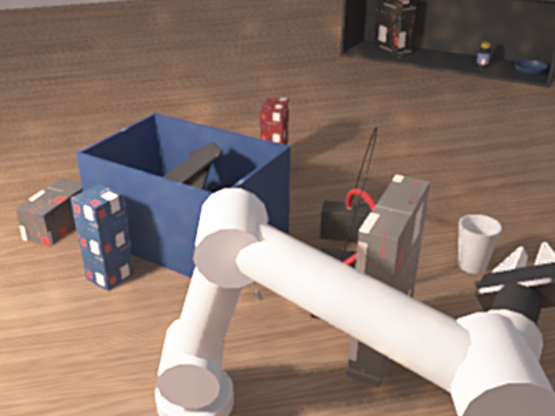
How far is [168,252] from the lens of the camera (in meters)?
1.296

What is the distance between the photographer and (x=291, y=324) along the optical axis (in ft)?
3.858

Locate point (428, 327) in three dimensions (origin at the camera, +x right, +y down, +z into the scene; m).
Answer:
(0.163, 0.129, 0.683)

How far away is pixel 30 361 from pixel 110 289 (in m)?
0.227

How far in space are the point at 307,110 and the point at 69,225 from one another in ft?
3.129

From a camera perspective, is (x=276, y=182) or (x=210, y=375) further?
(x=276, y=182)

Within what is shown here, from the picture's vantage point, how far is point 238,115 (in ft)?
6.773

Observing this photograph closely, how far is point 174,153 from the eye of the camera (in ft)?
4.989

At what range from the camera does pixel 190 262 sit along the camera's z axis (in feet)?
4.176

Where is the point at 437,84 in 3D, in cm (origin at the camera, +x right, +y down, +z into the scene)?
(57.9, -44.8, 230.5)

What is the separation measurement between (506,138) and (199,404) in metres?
1.349

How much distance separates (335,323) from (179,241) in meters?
0.591

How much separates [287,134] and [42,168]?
69.9 centimetres

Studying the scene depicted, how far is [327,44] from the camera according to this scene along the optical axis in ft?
9.038

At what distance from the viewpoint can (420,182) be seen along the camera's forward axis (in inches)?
40.90

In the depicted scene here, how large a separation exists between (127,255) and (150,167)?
0.333 meters

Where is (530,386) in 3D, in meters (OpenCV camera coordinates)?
(0.242, 0.171, 0.610)

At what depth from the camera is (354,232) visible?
139.9 cm

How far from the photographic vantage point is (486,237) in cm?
126.0
